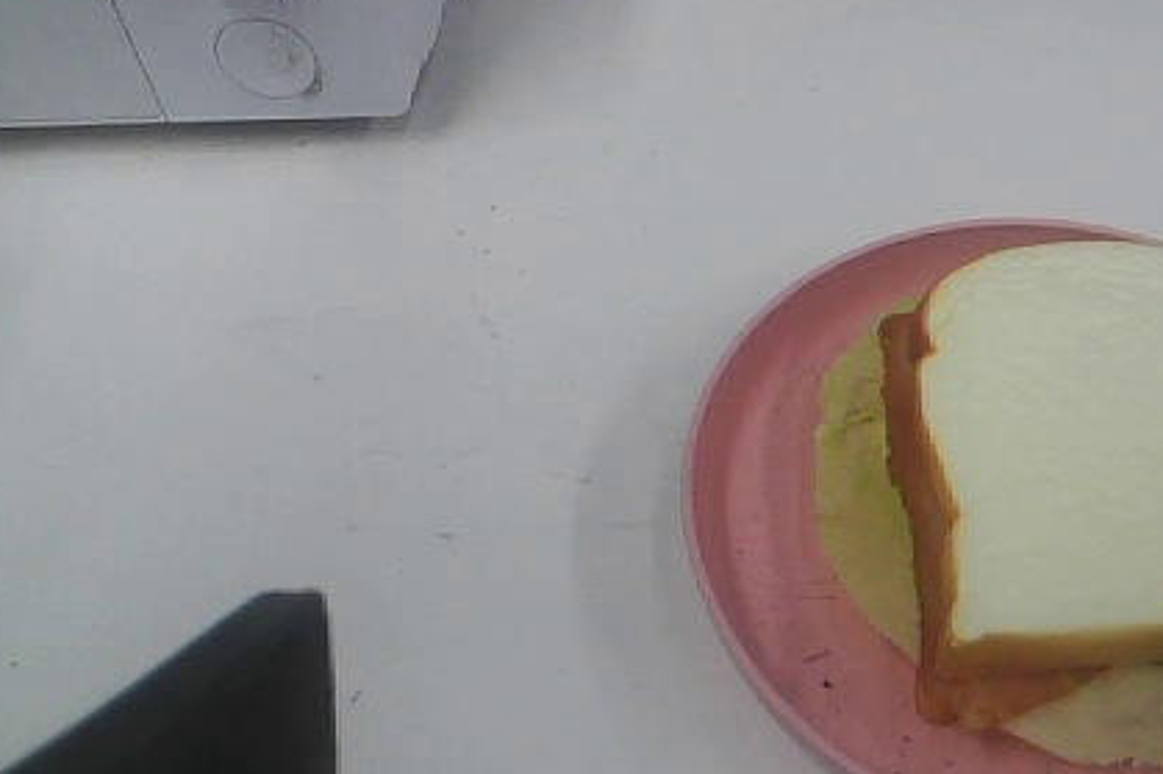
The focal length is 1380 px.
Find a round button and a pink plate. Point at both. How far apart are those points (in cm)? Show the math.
Round button: pixel (267, 59), depth ≈ 50.7 cm
Pink plate: pixel (822, 669), depth ≈ 38.1 cm
Difference across the image ≈ 27.4 cm
Depth difference = 50.7 - 38.1 = 12.6 cm
Straight-line distance = sqrt(difference across the image^2 + depth difference^2) = sqrt(27.4^2 + 12.6^2) = 30.2 cm
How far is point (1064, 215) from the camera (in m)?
0.508
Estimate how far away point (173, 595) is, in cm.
41.0
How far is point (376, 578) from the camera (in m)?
0.411
